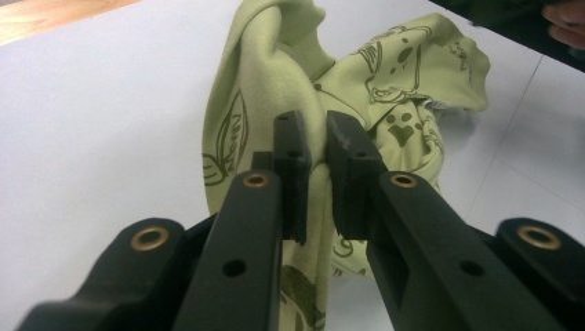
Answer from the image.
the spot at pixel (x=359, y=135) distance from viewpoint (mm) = 98
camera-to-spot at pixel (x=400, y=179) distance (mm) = 82
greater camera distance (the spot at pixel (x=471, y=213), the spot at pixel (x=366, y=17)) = spot at pixel (x=366, y=17)
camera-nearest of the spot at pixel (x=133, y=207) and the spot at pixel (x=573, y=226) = spot at pixel (x=133, y=207)
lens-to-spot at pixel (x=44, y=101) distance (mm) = 233
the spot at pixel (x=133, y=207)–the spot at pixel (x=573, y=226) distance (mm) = 344
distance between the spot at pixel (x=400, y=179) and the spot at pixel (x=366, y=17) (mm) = 379
